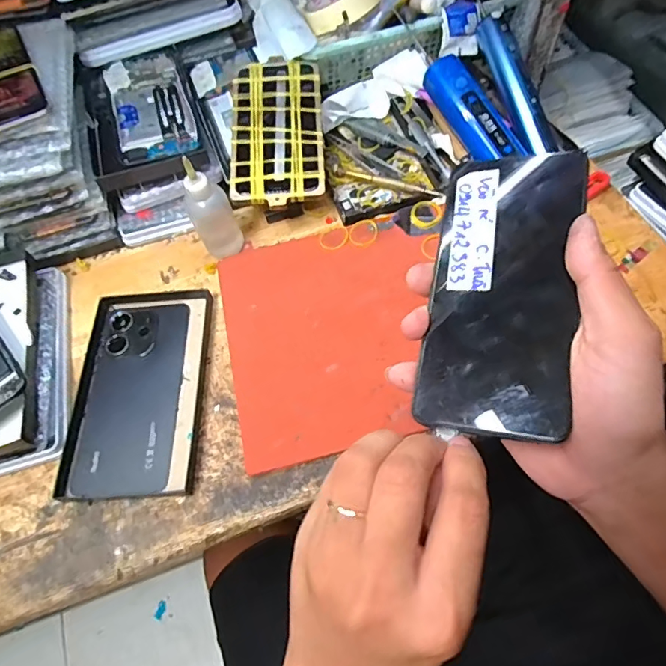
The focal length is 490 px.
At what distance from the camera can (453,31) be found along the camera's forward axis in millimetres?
473

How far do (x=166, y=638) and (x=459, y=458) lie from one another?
951 mm

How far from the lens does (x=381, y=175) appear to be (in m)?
0.482

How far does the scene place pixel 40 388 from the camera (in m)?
0.380

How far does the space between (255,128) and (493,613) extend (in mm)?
481

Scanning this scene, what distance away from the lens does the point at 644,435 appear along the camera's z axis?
212mm

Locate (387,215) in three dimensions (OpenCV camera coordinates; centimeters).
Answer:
(5.1, -11.0, 45.5)

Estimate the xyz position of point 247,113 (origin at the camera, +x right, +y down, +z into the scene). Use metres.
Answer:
(-0.081, -0.208, 0.461)

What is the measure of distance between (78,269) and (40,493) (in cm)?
20.6

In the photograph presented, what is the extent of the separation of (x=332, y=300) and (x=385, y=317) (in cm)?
4.7

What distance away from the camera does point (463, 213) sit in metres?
0.285

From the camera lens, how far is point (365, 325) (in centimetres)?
40.4

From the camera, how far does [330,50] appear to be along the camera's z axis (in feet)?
1.587

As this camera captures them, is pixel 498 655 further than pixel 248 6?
No

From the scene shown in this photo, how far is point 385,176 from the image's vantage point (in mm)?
478

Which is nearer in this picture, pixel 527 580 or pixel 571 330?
pixel 571 330

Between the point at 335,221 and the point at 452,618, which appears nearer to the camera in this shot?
the point at 452,618

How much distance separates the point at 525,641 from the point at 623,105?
0.633 m

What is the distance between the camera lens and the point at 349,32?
49.7cm

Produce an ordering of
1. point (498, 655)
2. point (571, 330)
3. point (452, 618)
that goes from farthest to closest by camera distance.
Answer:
point (498, 655), point (571, 330), point (452, 618)

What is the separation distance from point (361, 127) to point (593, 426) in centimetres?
38.3

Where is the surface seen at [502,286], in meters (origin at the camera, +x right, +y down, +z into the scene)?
(0.091, -0.025, 0.261)

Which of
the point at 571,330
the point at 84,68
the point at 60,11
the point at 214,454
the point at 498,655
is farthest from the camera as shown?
the point at 84,68
